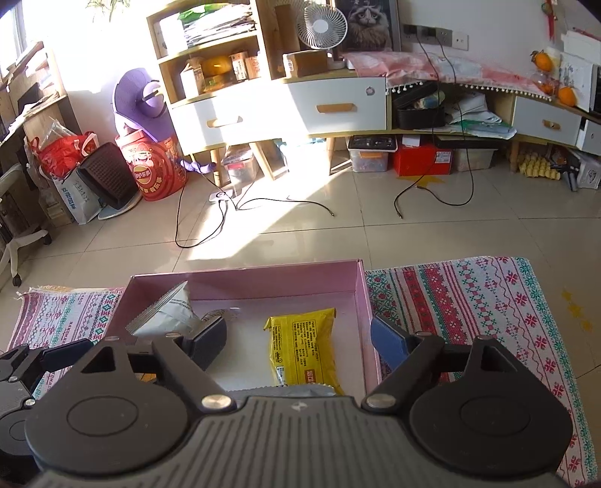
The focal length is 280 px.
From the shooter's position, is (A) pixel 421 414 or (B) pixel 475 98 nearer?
(A) pixel 421 414

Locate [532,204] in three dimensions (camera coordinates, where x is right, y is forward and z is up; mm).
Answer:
(939, 810, 202)

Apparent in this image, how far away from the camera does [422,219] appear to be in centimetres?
82.9

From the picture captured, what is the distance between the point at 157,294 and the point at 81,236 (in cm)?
123.9

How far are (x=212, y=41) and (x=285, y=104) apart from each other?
342mm

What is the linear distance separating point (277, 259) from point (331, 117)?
1.700ft

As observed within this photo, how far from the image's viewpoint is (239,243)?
86.7 cm

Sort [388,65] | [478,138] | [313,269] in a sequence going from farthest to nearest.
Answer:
[478,138], [388,65], [313,269]

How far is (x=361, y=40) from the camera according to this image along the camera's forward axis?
84.6 centimetres

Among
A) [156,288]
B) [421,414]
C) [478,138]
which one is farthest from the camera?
[478,138]

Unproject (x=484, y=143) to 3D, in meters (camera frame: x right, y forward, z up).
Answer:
(0.741, 0.867, 0.443)

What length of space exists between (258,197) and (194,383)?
100.7 centimetres

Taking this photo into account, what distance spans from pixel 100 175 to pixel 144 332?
1224 millimetres

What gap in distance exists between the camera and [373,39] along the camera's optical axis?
837mm

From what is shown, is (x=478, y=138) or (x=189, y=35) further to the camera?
(x=478, y=138)

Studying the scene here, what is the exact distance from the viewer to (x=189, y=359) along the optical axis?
75 millimetres

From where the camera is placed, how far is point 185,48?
2.301ft

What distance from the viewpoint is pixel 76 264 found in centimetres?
94.5

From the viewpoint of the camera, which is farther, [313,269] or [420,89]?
[420,89]

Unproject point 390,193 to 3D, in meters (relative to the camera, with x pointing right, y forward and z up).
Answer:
(0.328, 0.942, 0.218)

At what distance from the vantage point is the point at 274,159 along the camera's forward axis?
1101mm

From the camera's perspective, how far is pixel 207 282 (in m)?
0.28

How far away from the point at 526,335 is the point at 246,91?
960 millimetres
